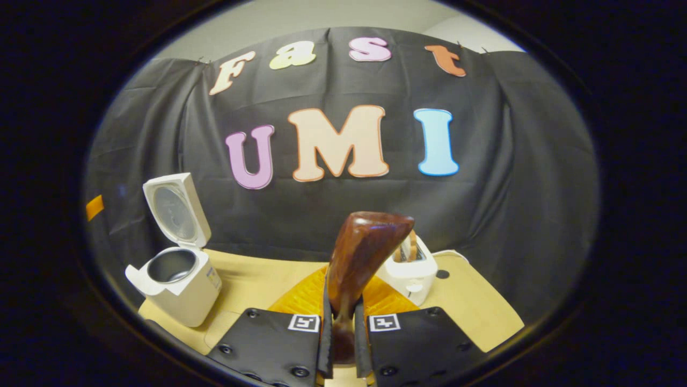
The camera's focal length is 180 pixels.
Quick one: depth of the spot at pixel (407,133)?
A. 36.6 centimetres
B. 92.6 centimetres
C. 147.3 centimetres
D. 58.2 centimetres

D

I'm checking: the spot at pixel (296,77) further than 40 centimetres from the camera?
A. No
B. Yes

B

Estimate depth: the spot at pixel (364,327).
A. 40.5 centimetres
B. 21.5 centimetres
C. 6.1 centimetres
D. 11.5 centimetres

C

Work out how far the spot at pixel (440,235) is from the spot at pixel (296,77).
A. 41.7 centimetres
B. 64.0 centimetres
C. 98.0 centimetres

C

